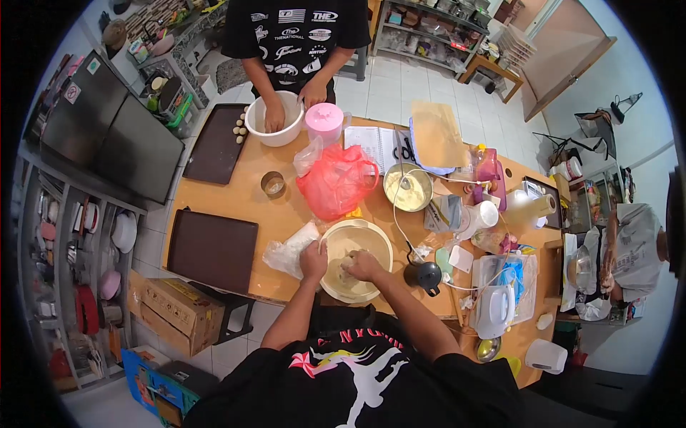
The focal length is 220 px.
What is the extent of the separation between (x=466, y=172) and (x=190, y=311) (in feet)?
3.834

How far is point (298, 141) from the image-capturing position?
766mm

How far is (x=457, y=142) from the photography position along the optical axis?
28.88 inches

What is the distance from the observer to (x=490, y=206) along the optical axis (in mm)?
636

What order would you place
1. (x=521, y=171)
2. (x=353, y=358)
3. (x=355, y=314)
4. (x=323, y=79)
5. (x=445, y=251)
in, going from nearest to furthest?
(x=353, y=358)
(x=355, y=314)
(x=323, y=79)
(x=445, y=251)
(x=521, y=171)

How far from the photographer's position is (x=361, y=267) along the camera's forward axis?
1.846 feet

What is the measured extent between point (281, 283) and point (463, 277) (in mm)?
642

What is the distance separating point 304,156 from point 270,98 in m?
0.274

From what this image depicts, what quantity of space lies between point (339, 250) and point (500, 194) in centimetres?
68.7

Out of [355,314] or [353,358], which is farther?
[355,314]

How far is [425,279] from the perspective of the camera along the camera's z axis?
23.65 inches

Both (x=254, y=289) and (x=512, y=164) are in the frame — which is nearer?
(x=254, y=289)

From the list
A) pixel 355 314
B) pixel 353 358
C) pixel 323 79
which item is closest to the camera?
pixel 353 358

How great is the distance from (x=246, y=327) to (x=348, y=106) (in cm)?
183.8

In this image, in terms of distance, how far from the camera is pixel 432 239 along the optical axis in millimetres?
738

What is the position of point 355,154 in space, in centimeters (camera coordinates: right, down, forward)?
(2.3, -22.9, 72.2)

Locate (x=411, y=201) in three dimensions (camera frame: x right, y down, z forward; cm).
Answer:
(21.3, -6.9, 72.2)

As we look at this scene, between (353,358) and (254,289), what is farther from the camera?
(254,289)

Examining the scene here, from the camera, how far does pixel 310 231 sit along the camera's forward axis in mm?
667

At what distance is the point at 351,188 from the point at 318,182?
0.346 feet

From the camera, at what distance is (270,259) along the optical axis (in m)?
0.613

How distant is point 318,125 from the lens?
2.063 feet

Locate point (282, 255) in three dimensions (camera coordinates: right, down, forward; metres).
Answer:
(-0.191, 0.096, 0.616)
